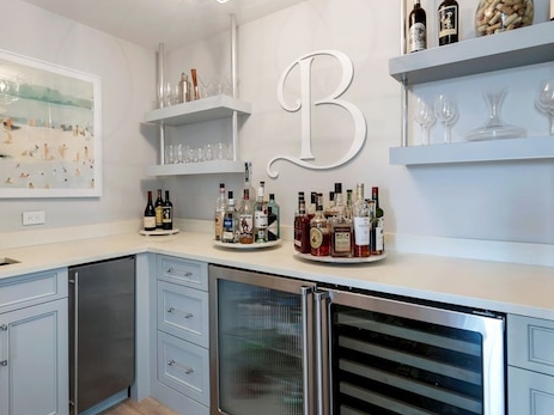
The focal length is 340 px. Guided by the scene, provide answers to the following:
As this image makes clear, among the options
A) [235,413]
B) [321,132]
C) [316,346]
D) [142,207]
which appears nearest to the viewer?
[316,346]

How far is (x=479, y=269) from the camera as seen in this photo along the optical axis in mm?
1476

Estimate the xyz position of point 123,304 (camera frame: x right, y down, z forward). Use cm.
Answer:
(-86, 54, 187)

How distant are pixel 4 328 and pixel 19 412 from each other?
0.39m

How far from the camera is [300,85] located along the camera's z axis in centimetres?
212

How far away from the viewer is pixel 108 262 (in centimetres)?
179

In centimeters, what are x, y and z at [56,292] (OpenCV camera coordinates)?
(-106, 41, 158)

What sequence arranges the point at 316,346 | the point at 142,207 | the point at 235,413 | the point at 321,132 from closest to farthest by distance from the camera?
the point at 316,346 → the point at 235,413 → the point at 321,132 → the point at 142,207

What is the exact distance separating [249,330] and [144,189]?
64.4 inches

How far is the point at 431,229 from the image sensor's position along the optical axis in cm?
178

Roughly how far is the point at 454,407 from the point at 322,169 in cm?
128

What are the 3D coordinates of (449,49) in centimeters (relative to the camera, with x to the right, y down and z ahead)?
(72, -67, 145)

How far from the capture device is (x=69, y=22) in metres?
2.20

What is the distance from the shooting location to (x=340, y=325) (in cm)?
143

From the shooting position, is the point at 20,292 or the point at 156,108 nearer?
the point at 20,292

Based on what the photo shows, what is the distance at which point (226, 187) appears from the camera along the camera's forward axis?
2.49 m

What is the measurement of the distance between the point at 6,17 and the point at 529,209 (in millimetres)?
2964

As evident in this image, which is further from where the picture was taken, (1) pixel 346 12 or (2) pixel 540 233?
(1) pixel 346 12

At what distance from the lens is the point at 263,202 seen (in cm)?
204

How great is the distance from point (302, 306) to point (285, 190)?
94 centimetres

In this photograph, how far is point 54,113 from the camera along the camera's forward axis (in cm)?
212

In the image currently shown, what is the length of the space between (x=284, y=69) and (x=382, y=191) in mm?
1019
